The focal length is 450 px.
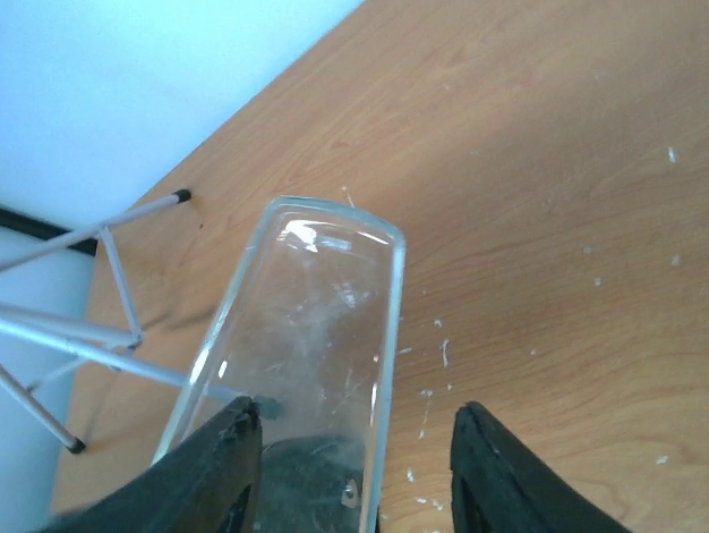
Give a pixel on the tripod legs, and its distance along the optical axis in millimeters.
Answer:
(59, 336), 400 millimeters

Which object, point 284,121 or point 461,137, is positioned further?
point 284,121

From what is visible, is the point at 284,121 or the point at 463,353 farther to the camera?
the point at 284,121

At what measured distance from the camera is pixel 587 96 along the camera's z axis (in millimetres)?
322

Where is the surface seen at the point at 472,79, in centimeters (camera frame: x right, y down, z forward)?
(10.6, -16.7, 39.5)

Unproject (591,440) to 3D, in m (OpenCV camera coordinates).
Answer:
(0.137, 0.100, 0.253)

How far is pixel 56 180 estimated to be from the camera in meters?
0.761

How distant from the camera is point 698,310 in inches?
9.50

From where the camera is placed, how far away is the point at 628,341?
0.257 metres

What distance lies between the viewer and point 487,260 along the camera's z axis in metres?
0.332

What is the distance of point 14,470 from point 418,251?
75.9 centimetres

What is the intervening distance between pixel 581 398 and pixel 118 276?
1.676ft

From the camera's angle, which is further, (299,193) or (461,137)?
(299,193)

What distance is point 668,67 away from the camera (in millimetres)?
291

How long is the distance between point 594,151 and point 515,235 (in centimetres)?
7.7

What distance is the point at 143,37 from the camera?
56.4cm

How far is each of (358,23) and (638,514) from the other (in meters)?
0.547

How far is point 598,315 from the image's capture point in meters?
0.272
